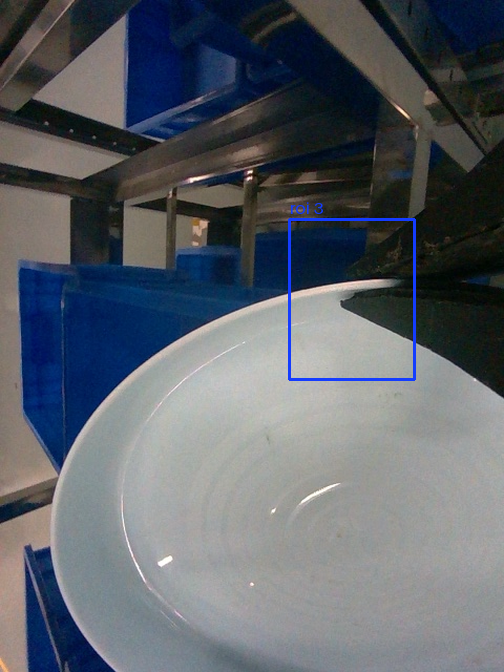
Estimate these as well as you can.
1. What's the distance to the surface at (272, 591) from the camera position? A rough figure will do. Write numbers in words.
Fourteen centimetres
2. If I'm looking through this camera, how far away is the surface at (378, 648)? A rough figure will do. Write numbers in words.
Fourteen centimetres
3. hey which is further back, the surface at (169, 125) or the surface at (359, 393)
The surface at (169, 125)
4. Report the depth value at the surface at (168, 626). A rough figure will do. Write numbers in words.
Fourteen centimetres
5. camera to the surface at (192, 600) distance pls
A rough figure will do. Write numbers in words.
Fourteen centimetres
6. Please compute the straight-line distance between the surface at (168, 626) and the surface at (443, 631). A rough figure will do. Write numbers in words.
Nine centimetres
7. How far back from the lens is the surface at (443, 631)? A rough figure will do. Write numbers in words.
Fourteen centimetres
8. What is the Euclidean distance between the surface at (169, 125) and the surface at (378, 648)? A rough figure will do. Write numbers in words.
One hundred nine centimetres
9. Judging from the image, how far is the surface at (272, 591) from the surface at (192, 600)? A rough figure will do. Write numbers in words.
Three centimetres
